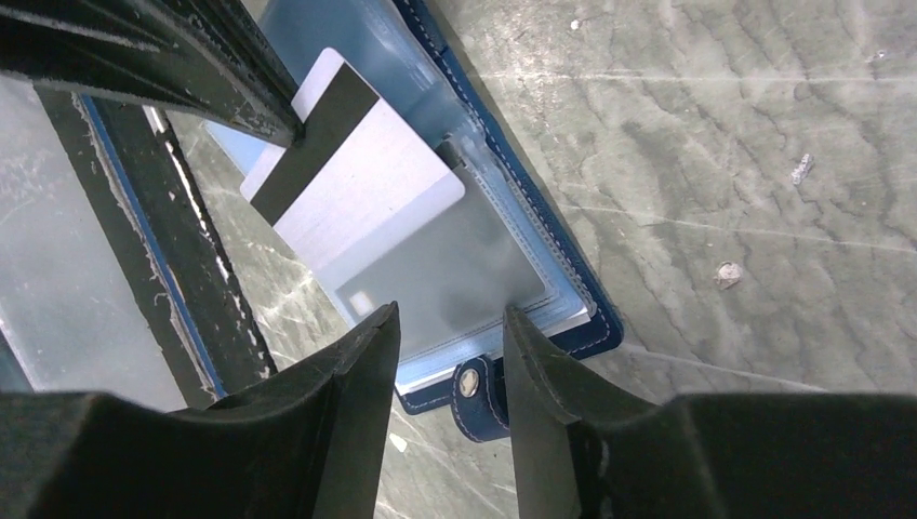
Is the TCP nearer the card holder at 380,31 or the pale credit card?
The pale credit card
